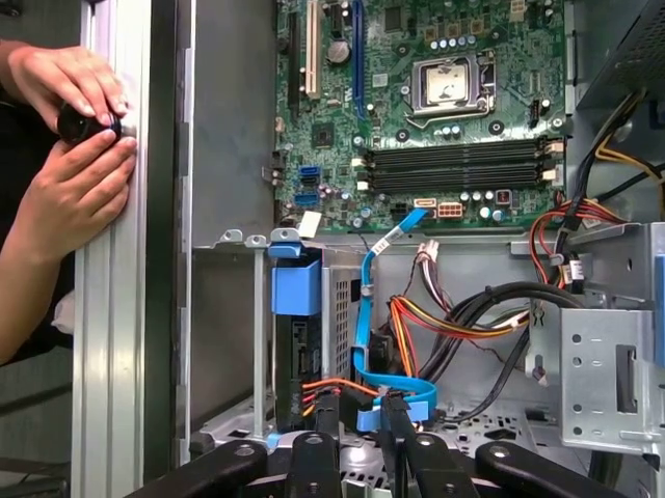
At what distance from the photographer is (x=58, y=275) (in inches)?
19.86

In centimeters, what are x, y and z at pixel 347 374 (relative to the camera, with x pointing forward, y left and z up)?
(27.5, -1.0, -8.0)

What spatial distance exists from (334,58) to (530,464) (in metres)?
0.36

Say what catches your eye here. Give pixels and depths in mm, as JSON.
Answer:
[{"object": "disk", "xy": [296, 287], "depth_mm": 228}, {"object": "metal rail", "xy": [115, 312], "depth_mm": 469}]

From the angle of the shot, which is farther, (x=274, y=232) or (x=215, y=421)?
(x=215, y=421)

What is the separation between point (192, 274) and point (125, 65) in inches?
14.42

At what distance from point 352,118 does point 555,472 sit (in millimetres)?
326

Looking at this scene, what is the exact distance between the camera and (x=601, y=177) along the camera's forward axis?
1.029 feet

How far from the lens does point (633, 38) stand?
0.22m

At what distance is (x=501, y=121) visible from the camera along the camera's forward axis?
0.33 m

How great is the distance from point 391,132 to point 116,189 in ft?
1.00

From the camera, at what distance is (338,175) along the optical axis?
0.37 m

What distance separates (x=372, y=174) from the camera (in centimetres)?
35.4

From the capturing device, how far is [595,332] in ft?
0.58

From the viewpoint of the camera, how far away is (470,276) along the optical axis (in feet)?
1.13

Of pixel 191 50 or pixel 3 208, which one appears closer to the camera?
pixel 191 50

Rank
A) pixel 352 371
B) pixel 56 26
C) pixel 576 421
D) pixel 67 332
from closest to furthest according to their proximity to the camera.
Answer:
pixel 576 421 → pixel 352 371 → pixel 67 332 → pixel 56 26

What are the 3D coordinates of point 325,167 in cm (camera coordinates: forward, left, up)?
(37.6, 0.6, 7.9)
